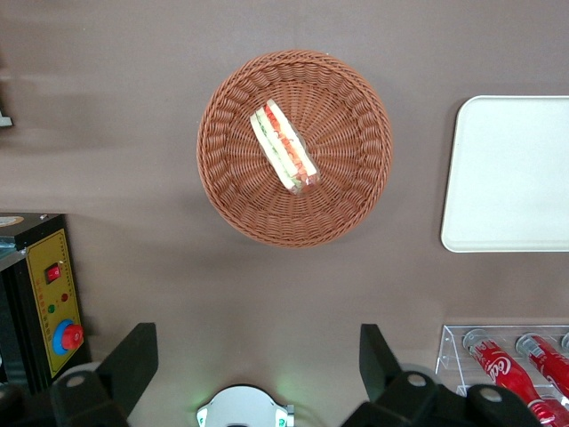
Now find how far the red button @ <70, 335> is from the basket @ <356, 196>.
55cm
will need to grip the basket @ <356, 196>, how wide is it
29cm
